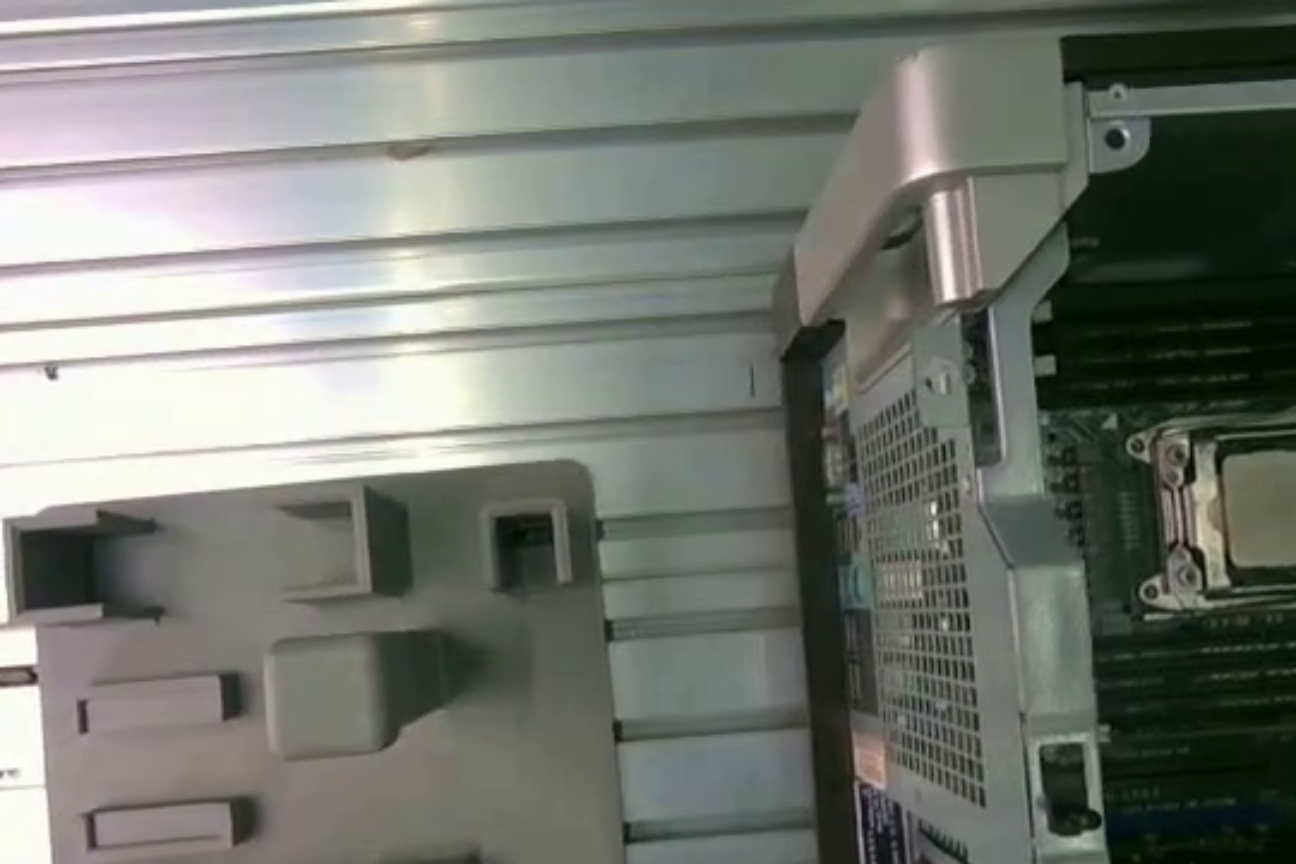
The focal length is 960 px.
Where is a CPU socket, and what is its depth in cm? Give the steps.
Pixel: (1268, 498)
Opposite edges: (1254, 415), (1270, 606)
Span in the image = sqrt((1270 - 1254)^2 + (606 - 415)^2) = 192 px
Actual span ≈ 7.3 cm
Depth = focal length * actual span / span in the image = 960 * 7.3 / 192 = 36.5 cm
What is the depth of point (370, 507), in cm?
33.5
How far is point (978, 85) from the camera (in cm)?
21.1
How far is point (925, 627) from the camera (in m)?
0.27
